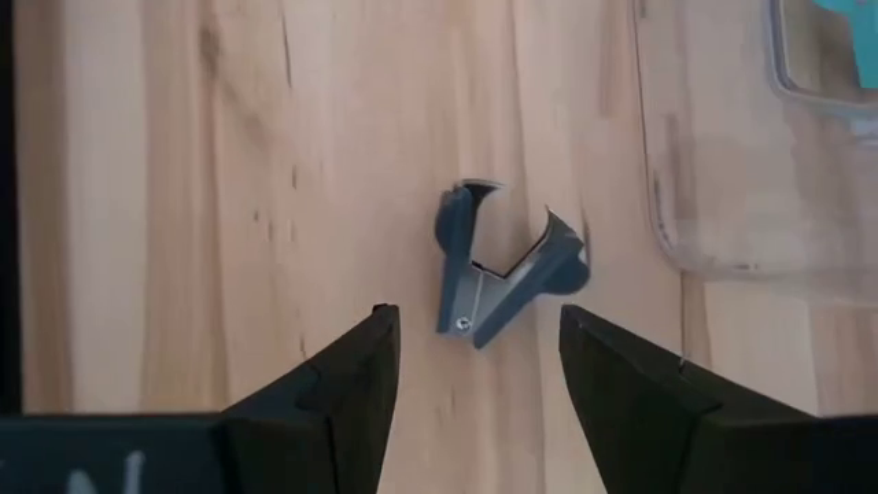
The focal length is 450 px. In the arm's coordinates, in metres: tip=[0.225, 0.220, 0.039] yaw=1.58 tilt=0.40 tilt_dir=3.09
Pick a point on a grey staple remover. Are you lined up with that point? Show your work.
Grey staple remover: pixel (497, 292)
Going straight down, the gripper lands at: (469, 314)
Error right in the image ≈ 0.009 m
Error up in the image ≈ 0.007 m
Image right, in the arm's axes = (cos(yaw), sin(yaw)) = (cos(1.58), sin(1.58)) = (-0.009, 1.000)
Image up, in the arm's axes = (-sin(yaw), cos(yaw)) = (-1.000, -0.009)
Move = error right × image right + error up × image up = 0.009 × (-0.009, 1.000) + 0.007 × (-1.000, -0.009) = (-0.007, 0.009) m
Goal = tip + move = (0.225, 0.220) + (-0.007, 0.009) = (0.218, 0.229) m
Length of the move = √((-0.007)² + 0.009²) = 0.011 m
Lined up (within 0.02 m)? 0.011 < 0.02, so yes
